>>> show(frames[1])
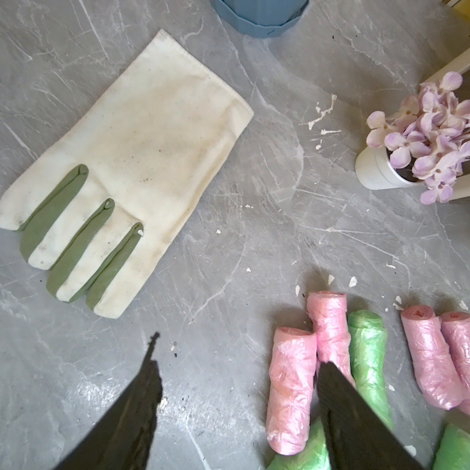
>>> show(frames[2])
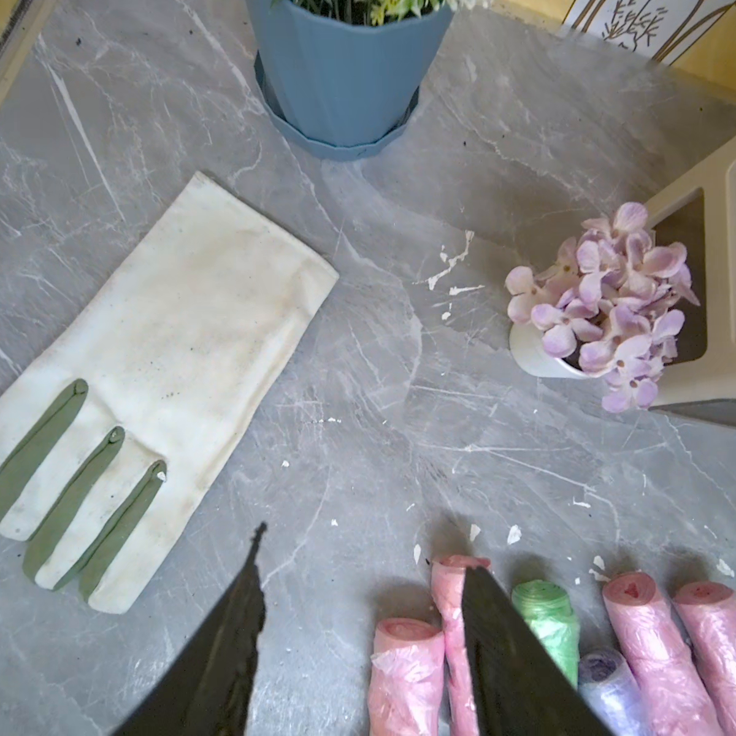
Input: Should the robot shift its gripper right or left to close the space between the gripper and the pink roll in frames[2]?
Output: right
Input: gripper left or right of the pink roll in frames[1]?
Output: left
